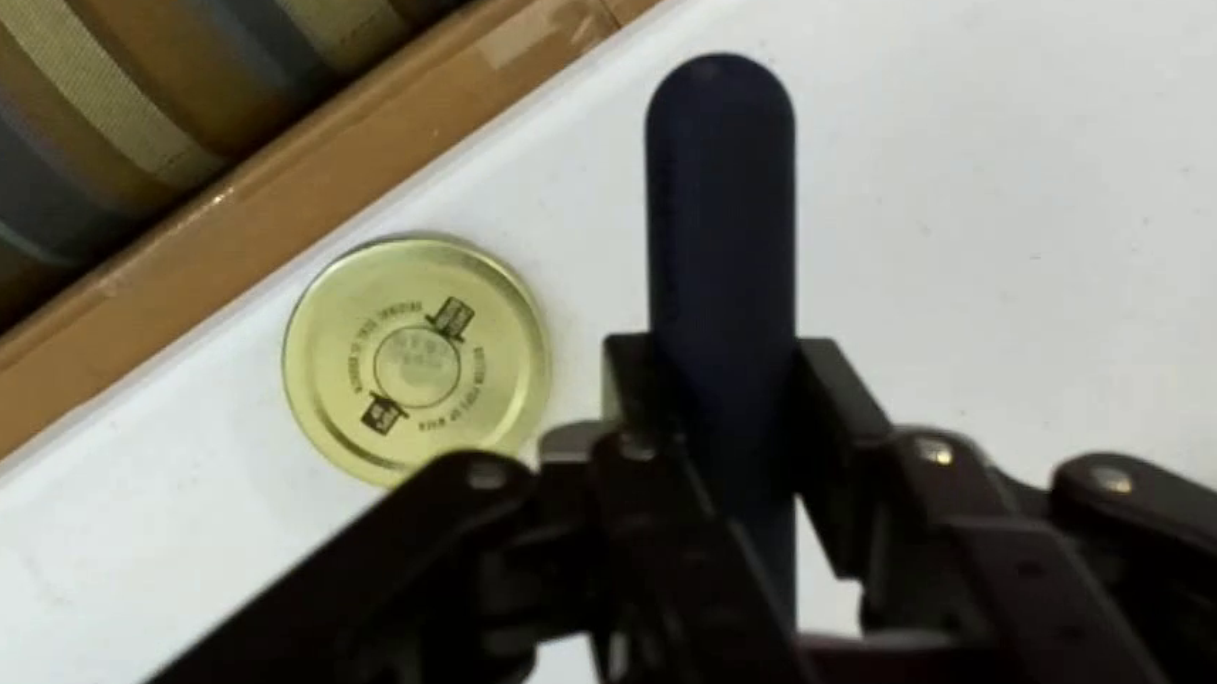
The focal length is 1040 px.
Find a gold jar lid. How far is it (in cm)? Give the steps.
Location: (418, 337)
Edges: (285, 389), (541, 323)
Size in the image = √((541 - 285)² + (389 - 323)²) = 264 px
Actual size ≈ 6.6 cm
Distance = focal length × actual size / size in the image = 1040 × 6.6 / 264 = 26.0 cm
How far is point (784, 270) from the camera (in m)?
0.17
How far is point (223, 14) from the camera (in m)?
0.30
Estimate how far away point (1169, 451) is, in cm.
28.4
